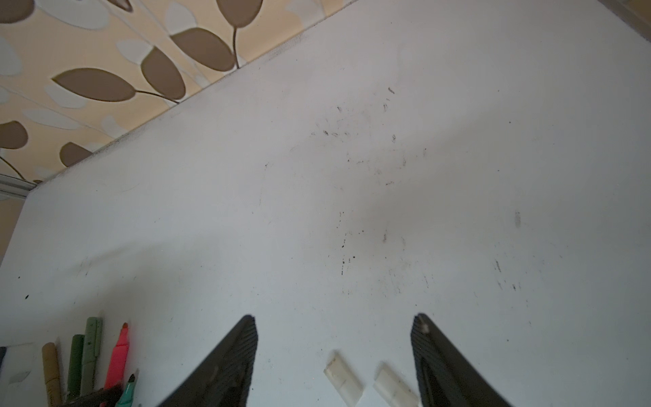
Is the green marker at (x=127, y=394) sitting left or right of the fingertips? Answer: left
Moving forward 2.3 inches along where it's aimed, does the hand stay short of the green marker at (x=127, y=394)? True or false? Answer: true
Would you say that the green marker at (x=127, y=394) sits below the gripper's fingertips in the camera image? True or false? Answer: true
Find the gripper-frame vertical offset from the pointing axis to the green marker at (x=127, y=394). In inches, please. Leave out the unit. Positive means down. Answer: 9.1
